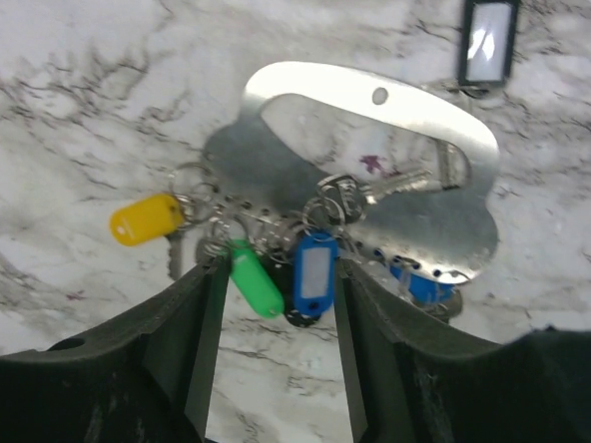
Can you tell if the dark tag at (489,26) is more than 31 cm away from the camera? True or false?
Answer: False
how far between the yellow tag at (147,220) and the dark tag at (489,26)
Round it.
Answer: 18 cm
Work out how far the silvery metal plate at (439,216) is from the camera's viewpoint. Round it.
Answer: 19 cm
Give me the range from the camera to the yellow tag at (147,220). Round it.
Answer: 21 cm
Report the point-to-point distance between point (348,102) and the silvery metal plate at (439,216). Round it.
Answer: 7 cm
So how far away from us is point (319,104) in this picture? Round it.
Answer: 19 cm
